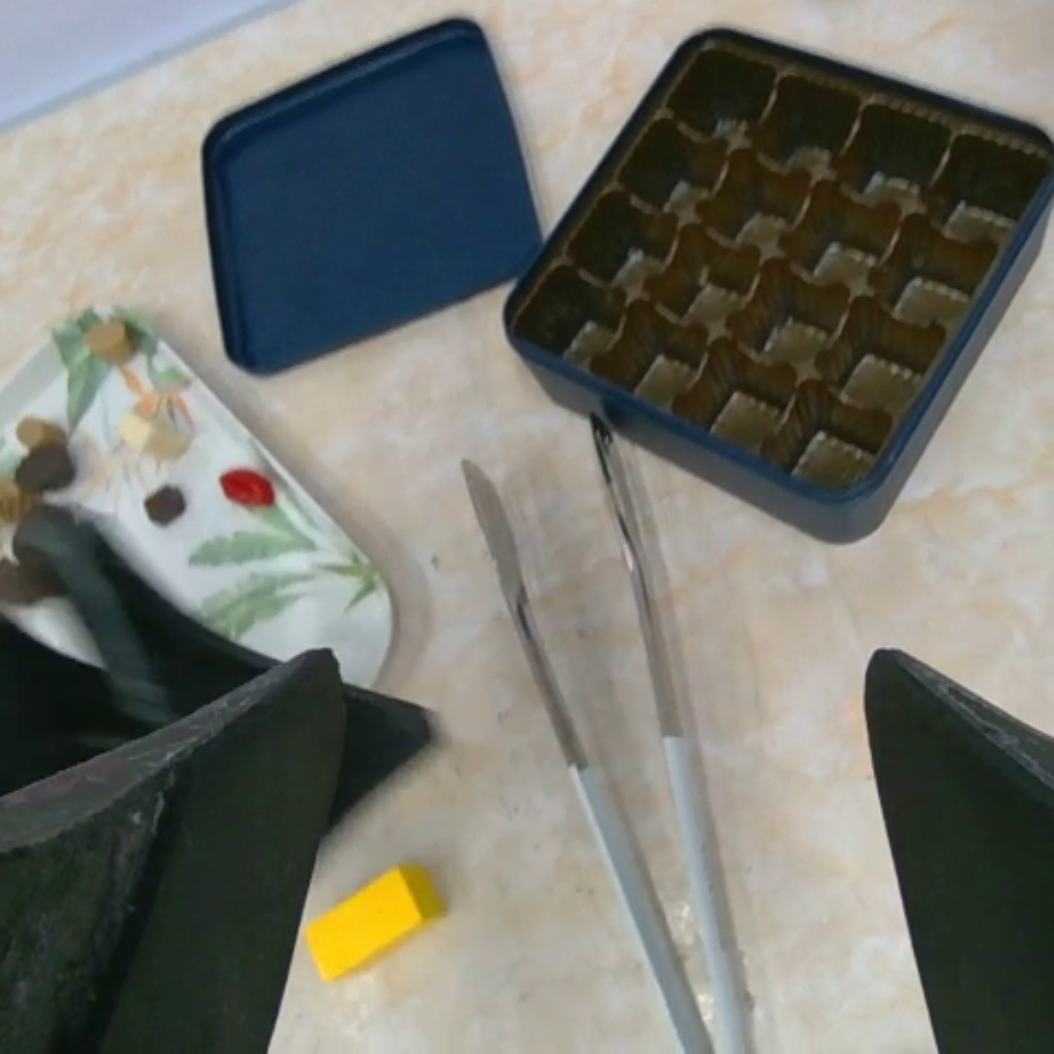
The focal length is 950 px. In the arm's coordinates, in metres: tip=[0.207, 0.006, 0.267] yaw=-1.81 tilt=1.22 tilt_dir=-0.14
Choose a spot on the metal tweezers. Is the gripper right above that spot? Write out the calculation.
Metal tweezers: at (684, 763)
Where the gripper would land: (781, 792)
Error right in the picture ≈ -0.040 m
Error up in the picture ≈ 0.013 m
Picture right, in the arm's axes = (cos(yaw), sin(yaw)) = (cos(-1.81), sin(-1.81)) = (-0.237, -0.972)
Picture up, in the arm's axes = (-sin(yaw), cos(yaw)) = (0.972, -0.237)
Move = error right × picture right + error up × picture up = -0.040 × (-0.237, -0.972) + 0.013 × (0.972, -0.237) = (0.022, 0.036) m
Target = tip + move = (0.207, 0.006) + (0.022, 0.036) = (0.229, 0.042) m
Length of the move = √(0.022² + 0.036²) = 0.042 m
Lined up (within 0.02 m)? 0.042 ≥ 0.02, so no
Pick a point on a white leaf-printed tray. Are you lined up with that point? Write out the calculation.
White leaf-printed tray: at (262, 569)
Where the gripper would land: (781, 792)
Error right in the picture ≈ -0.252 m
Error up in the picture ≈ 0.113 m
Picture right, in the arm's axes = (cos(yaw), sin(yaw)) = (cos(-1.81), sin(-1.81)) = (-0.237, -0.972)
Picture up, in the arm's axes = (-sin(yaw), cos(yaw)) = (0.972, -0.237)
Move = error right × picture right + error up × picture up = -0.252 × (-0.237, -0.972) + 0.113 × (0.972, -0.237) = (0.170, 0.218) m
Target = tip + move = (0.207, 0.006) + (0.170, 0.218) = (0.377, 0.224) m
Length of the move = √(0.170² + 0.218²) = 0.276 m
Lined up (within 0.02 m)? 0.276 ≥ 0.02, so no
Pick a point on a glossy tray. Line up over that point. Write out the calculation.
Glossy tray: at (760, 297)
Where the gripper would land: (781, 792)
Error right in the picture ≈ 0.007 m, after correcting for the viewing angle (in raw pixels, the point is left of the landing spot)
Error up in the picture ≈ 0.209 m
Picture right, in the arm's axes = (cos(yaw), sin(yaw)) = (cos(-1.81), sin(-1.81)) = (-0.237, -0.972)
Picture up, in the arm's axes = (-sin(yaw), cos(yaw)) = (0.972, -0.237)
Move = error right × picture right + error up × picture up = 0.007 × (-0.237, -0.972) + 0.209 × (0.972, -0.237) = (0.201, -0.056) m
Target = tip + move = (0.207, 0.006) + (0.201, -0.056) = (0.408, -0.050) m
Length of the move = √(0.201² + (-0.056)²) = 0.209 m
Lined up before moving (within 0.02 m)? 0.209 ≥ 0.02, so no
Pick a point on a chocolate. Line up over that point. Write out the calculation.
Chocolate: at (165, 503)
Where the gripper would land: (781, 792)
Error right in the picture ≈ -0.310 m
Error up in the picture ≈ 0.151 m
Picture right, in the arm's axes = (cos(yaw), sin(yaw)) = (cos(-1.81), sin(-1.81)) = (-0.237, -0.972)
Picture up, in the arm's axes = (-sin(yaw), cos(yaw)) = (0.972, -0.237)
Move = error right × picture right + error up × picture up = -0.310 × (-0.237, -0.972) + 0.151 × (0.972, -0.237) = (0.220, 0.266) m
Target = tip + move = (0.207, 0.006) + (0.220, 0.266) = (0.427, 0.272) m
Length of the move = √(0.220² + 0.266²) = 0.345 m
Lined up before moving (within 0.02 m)? 0.345 ≥ 0.02, so no
